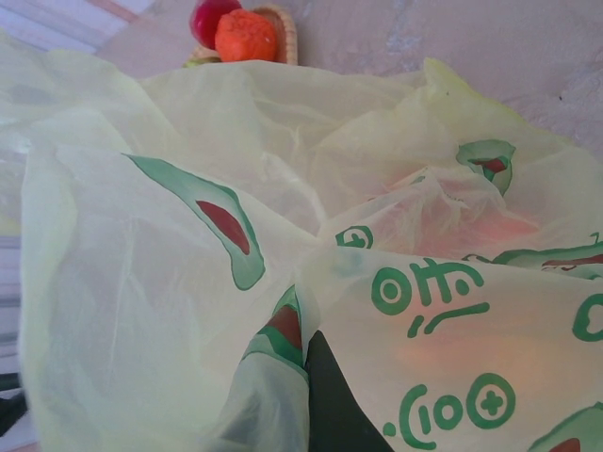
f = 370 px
Operator: What is the distance between the camera and the surface at (328, 63)? (in metres) Leave out the unit.
Robot: 0.360
Operator: Give me the range from the camera to the surface at (551, 63). (in metres) Leave out the unit.
Robot: 0.243
Operator: Please tell me the depth of the surface at (180, 45) as seen from the camera. (in metres) Leave out the unit.
Robot: 0.533
Operator: depth of the surface at (557, 129)
(in metres) Leave out the unit.
Robot: 0.238
Operator: Is it more than 0.2 meters from the camera to the surface at (308, 60)? True or false?
Robot: True.
Operator: Between the surface at (398, 72) and the surface at (551, 67), which is further from where the shot was taken?
Robot: surface at (398, 72)
